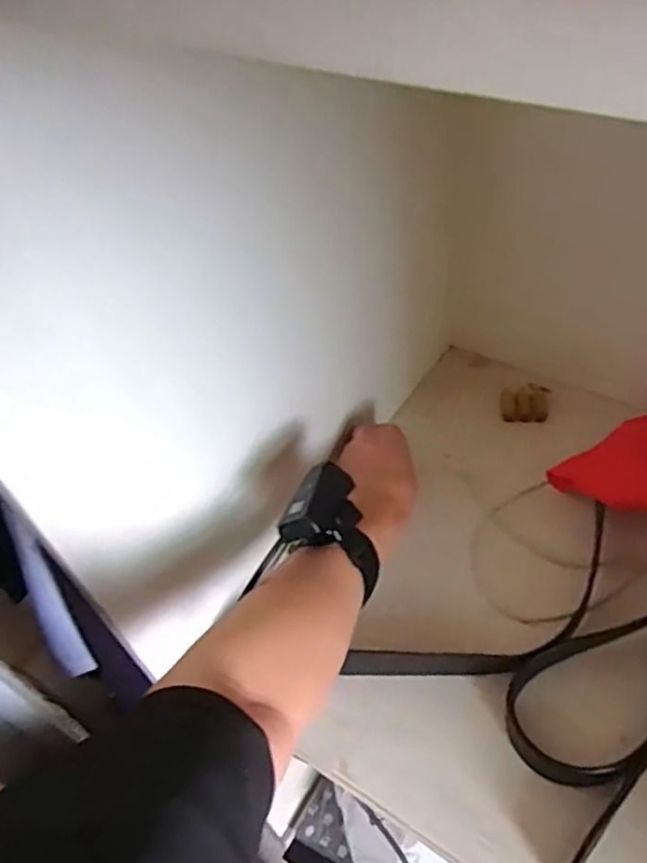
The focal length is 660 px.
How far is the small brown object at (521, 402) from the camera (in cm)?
72.4
